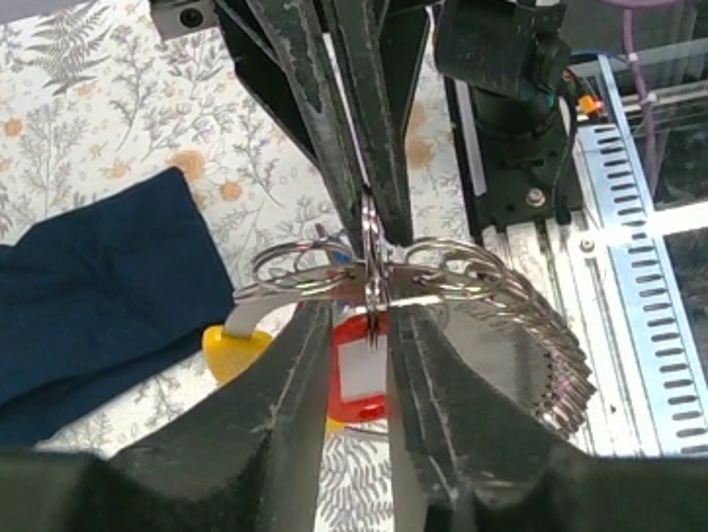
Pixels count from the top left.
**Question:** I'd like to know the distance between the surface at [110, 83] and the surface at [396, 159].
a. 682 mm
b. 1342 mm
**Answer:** a. 682 mm

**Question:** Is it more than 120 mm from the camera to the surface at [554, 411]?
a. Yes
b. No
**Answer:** a. Yes

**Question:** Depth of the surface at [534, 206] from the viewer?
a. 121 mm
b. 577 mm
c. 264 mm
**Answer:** b. 577 mm

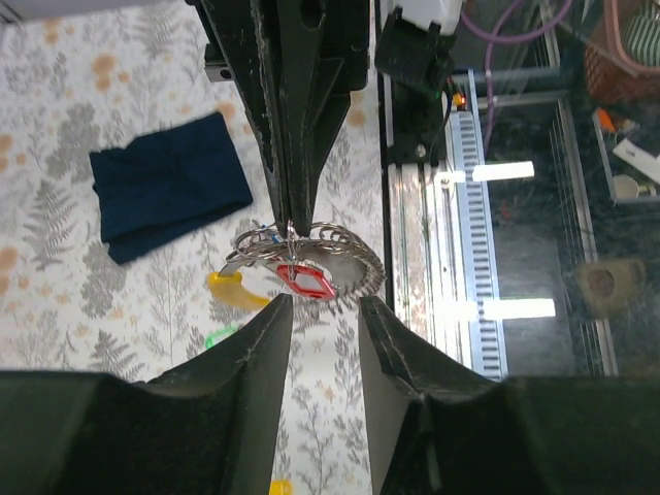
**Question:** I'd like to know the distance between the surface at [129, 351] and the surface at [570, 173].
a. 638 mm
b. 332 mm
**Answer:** a. 638 mm

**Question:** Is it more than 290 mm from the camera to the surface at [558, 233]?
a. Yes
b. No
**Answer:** a. Yes

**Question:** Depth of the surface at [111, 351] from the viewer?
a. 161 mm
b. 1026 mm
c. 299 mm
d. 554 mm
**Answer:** d. 554 mm

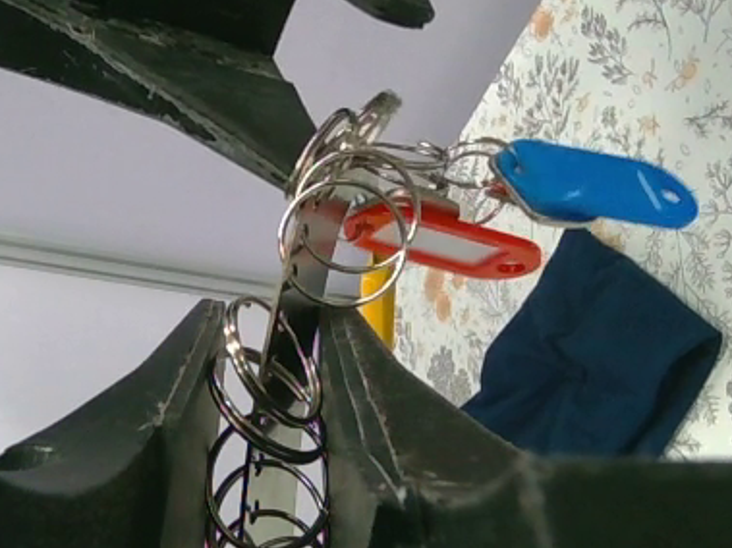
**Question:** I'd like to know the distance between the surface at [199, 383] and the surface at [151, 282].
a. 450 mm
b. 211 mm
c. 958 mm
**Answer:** c. 958 mm

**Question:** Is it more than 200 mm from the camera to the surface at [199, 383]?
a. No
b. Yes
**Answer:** a. No

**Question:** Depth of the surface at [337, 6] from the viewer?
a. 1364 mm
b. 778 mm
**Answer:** b. 778 mm

